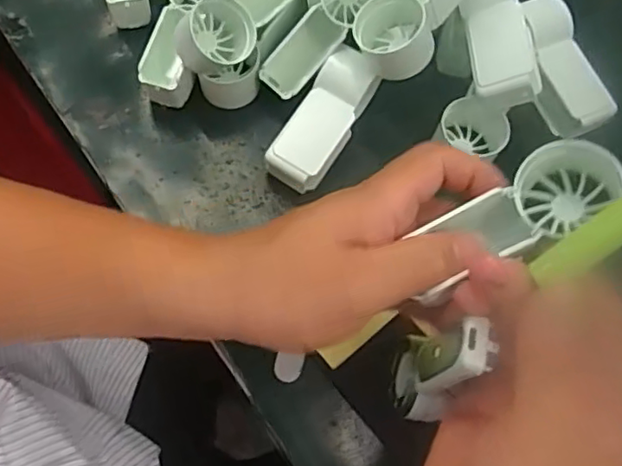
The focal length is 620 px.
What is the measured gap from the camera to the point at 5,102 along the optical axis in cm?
72.1

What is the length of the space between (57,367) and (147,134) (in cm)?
19.7

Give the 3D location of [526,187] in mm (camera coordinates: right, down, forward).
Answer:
(95, -21, 279)

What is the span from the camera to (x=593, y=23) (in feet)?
1.517

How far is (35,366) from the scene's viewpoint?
0.454 metres

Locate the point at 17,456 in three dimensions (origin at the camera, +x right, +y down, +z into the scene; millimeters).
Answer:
(-144, 110, 306)

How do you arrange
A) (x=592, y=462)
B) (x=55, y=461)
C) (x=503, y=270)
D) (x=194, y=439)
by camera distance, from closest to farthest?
(x=592, y=462), (x=503, y=270), (x=55, y=461), (x=194, y=439)

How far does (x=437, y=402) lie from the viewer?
0.296 m

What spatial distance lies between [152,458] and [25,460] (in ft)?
0.286

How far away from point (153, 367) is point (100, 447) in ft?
0.372

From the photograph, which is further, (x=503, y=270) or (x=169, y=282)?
(x=169, y=282)

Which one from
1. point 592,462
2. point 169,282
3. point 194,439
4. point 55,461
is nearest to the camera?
point 592,462

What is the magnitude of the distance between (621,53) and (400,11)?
20.4 cm

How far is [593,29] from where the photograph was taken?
1.520 ft

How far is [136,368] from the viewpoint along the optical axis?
0.474 metres

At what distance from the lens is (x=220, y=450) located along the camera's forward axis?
1.523 feet

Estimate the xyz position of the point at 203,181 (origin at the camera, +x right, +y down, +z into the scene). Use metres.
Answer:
(-0.066, -0.032, 0.375)

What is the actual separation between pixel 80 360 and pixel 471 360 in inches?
12.68

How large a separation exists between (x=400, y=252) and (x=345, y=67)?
6.51 inches

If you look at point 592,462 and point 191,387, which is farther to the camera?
point 191,387

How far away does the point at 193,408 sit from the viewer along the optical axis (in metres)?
0.473

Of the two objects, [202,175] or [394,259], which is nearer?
[394,259]

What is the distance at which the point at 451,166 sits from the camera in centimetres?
27.2
